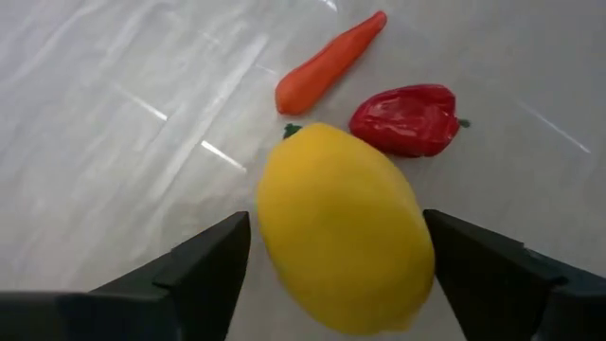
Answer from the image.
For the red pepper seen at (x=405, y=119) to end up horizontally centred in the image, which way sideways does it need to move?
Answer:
Left.
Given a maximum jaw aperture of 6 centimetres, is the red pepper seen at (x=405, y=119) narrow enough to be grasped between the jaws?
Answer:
Yes.
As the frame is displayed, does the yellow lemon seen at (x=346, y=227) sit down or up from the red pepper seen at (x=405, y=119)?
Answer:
Down.
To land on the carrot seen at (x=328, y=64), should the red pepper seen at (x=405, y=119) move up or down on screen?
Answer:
Up.
